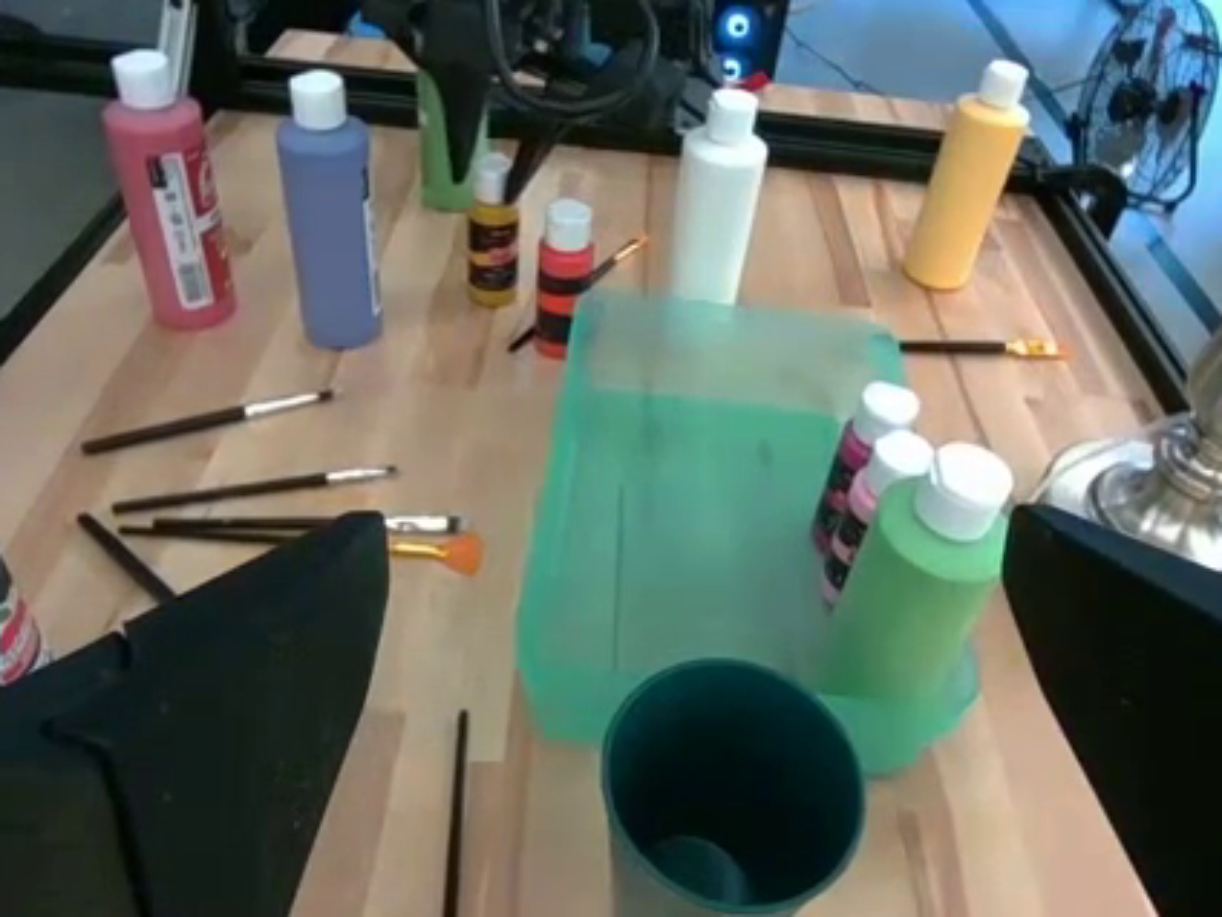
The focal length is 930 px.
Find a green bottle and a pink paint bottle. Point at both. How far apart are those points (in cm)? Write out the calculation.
Green bottle: pixel (929, 563), depth ≈ 32.0 cm
Pink paint bottle: pixel (889, 402), depth ≈ 43.1 cm
Difference across the image ≈ 5.7 cm
Depth difference = 43.1 − 32.0 = 11.1 cm
Total distance = √(difference across the image² + depth difference²) = √(5.7² + 11.1²) = 12.5 cm
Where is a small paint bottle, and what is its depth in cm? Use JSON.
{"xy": [563, 278], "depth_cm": 55.5}
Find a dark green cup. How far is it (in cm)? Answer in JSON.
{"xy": [730, 774], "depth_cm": 34.4}
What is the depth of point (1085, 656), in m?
0.091
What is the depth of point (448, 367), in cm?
57.6
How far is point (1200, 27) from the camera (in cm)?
239.7
